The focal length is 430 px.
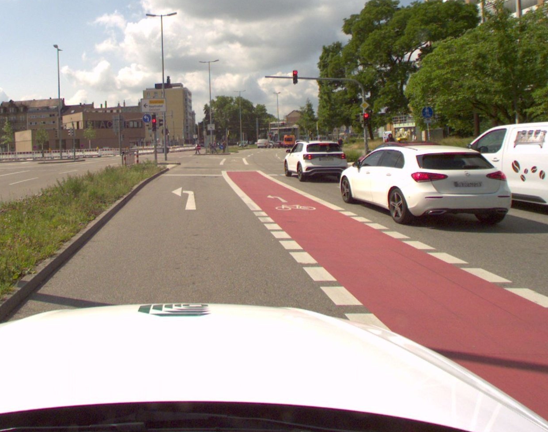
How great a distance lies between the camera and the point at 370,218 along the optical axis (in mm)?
9148

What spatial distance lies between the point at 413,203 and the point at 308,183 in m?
8.09

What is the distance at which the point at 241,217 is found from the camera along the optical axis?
900 cm

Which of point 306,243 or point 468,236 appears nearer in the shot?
point 306,243

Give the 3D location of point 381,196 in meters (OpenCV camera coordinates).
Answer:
(2.04, -0.45, 9.52)

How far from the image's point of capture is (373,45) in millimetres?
55855

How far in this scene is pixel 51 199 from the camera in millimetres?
8654

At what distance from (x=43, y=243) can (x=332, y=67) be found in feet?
198

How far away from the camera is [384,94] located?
57179 mm

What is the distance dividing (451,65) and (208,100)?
34.3 meters

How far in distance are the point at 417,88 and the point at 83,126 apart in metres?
56.9

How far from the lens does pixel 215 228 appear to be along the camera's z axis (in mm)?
7678

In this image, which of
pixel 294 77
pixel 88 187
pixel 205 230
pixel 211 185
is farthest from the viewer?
pixel 294 77

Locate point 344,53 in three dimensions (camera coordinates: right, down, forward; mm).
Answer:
(9253, -22025, 60066)

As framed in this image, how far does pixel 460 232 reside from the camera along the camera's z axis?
26.4 ft

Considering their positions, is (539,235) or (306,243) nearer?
(306,243)

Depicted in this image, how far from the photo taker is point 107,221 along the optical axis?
7.88 m

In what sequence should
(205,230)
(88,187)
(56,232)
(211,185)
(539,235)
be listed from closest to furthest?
(56,232) < (205,230) < (539,235) < (88,187) < (211,185)

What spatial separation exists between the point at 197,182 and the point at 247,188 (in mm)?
2406

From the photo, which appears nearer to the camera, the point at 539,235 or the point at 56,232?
the point at 56,232

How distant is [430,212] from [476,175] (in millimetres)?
1017

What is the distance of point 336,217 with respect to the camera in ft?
30.0

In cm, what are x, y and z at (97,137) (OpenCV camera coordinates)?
(-3087, -1314, 6968)
